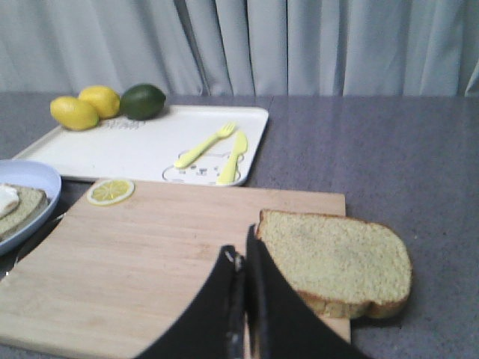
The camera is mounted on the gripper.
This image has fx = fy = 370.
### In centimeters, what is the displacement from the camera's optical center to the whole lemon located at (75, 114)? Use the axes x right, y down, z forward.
(-28.5, -10.0, 65.5)

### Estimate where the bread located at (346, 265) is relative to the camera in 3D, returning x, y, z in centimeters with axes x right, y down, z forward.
(9.7, 8.3, 32.7)

